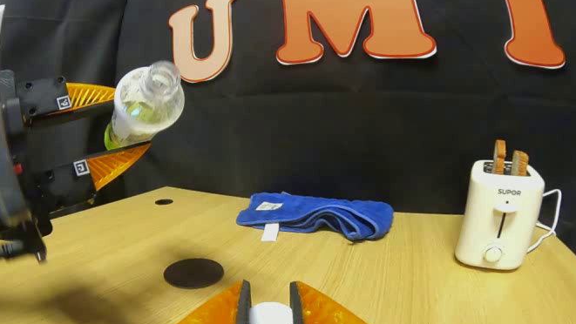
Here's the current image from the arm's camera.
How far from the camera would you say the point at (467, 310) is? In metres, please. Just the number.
0.232
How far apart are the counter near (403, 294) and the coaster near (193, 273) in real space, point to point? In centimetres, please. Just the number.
30.5
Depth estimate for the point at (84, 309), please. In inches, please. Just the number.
9.5
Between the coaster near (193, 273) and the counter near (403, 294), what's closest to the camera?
counter
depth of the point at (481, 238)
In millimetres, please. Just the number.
306
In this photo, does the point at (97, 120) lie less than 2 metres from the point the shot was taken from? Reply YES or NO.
YES
